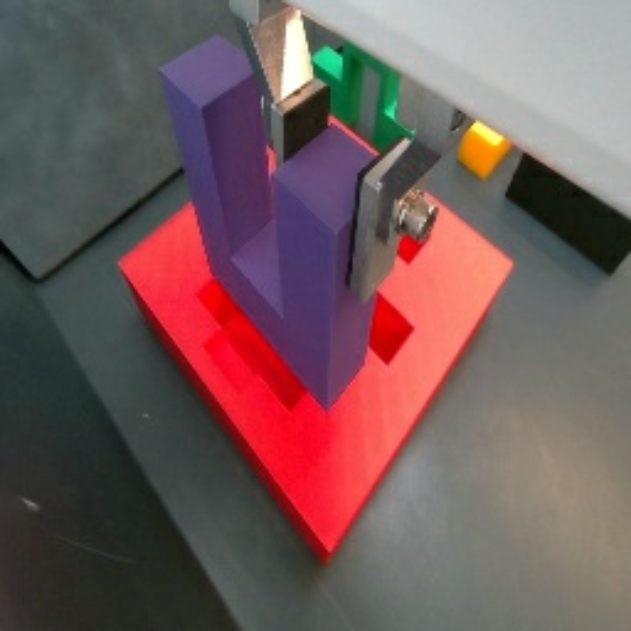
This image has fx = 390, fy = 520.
Report the depth value at the spot at (294, 193).
Answer:
12.7 cm
Report the depth value at the spot at (25, 50).
Answer:
34.2 cm
Report the depth value at the spot at (553, 513).
Answer:
28.6 cm
Report the depth value at the spot at (366, 314).
Answer:
17.3 cm
